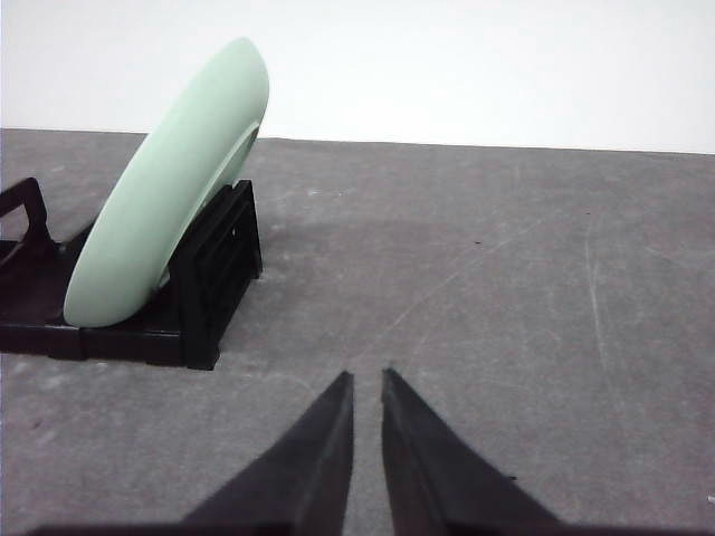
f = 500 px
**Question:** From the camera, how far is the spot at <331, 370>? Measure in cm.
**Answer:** Roughly 31.1 cm

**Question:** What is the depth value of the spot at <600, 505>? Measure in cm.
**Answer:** Roughly 23.4 cm

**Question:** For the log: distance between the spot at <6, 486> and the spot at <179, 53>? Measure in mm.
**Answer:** Roughly 591 mm

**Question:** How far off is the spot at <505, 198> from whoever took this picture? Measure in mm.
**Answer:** Roughly 545 mm

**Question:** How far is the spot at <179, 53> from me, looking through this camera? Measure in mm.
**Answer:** Roughly 676 mm

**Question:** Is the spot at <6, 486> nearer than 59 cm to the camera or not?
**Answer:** Yes

